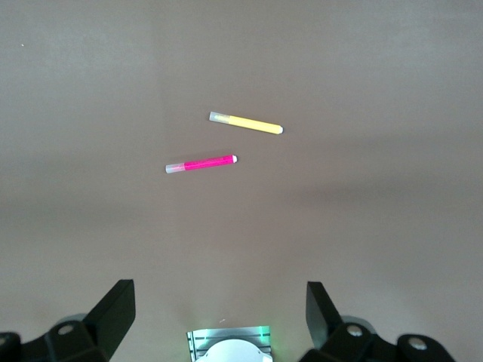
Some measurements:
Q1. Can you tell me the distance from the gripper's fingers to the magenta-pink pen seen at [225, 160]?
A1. 39.8 cm

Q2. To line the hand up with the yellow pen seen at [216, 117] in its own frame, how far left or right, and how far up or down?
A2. 3.3 cm to the left, 13.3 cm up

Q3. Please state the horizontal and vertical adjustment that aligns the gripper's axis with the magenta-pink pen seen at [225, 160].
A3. 1.9 cm to the left, 5.6 cm up

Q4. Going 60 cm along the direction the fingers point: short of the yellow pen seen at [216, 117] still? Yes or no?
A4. No

